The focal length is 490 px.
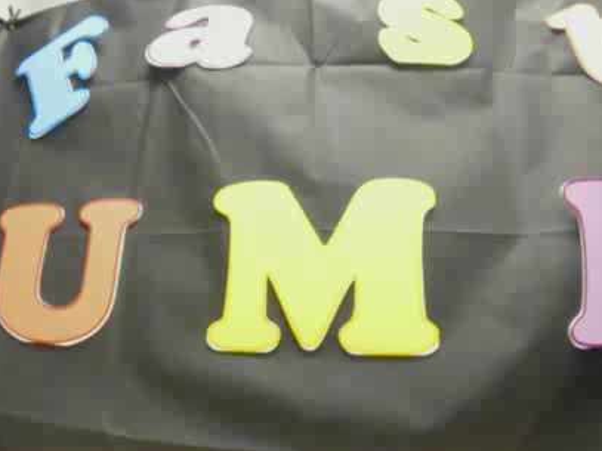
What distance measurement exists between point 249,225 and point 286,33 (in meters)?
0.461

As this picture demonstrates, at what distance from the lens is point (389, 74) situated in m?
0.819

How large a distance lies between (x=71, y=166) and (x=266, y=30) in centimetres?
48.6

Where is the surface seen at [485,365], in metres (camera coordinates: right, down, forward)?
(0.278, 0.223, 0.633)

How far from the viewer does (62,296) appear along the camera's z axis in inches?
28.84

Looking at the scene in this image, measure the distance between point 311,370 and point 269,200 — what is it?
306 mm

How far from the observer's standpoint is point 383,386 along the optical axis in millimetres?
639

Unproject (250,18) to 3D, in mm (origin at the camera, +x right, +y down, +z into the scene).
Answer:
(-92, -494, 900)

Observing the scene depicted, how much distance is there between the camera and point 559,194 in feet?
2.340

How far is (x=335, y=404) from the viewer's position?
633 mm

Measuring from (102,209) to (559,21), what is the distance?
103.3cm

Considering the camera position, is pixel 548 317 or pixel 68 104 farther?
pixel 68 104

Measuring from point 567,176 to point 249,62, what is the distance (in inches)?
24.14

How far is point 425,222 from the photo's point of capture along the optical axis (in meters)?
0.718

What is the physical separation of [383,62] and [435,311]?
0.512m

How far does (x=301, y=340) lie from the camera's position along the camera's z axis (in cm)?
67.4

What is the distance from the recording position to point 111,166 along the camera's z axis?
2.659 ft

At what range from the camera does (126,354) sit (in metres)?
0.684

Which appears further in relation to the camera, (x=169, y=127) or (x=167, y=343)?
(x=169, y=127)

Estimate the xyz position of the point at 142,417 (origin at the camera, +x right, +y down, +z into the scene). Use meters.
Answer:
(-0.244, 0.332, 0.645)
